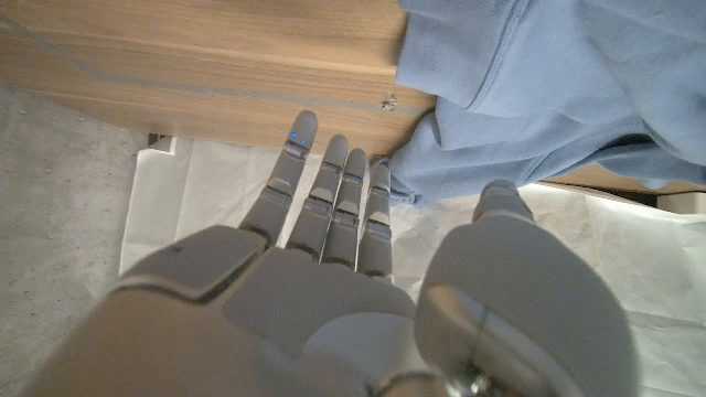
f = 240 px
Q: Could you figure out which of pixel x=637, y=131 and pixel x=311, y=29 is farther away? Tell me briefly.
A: Pixel x=637, y=131, by depth.
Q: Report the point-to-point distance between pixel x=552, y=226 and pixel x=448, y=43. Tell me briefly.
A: 0.565 meters
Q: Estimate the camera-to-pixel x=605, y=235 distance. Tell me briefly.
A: Maybe 0.556 meters.
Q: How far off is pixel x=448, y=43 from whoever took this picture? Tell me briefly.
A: Pixel x=448, y=43 sits about 0.179 meters away.
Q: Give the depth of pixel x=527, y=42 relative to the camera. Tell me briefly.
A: Approximately 0.157 meters.
